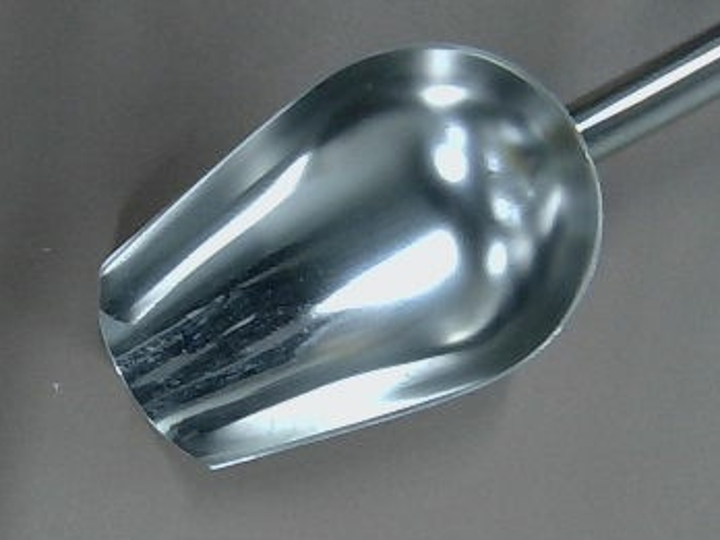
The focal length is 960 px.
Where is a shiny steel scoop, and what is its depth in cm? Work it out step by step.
Position in the image: (365, 253)
Opposite edges: (424, 48), (588, 279)
Apparent span = √((588 − 424)² + (279 − 48)²) = 283 px
Actual span ≈ 7.7 cm
Depth = focal length × actual span / apparent span = 960 × 7.7 / 283 = 26.1 cm
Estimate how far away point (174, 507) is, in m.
0.31
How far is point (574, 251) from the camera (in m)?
0.26
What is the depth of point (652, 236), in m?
0.30
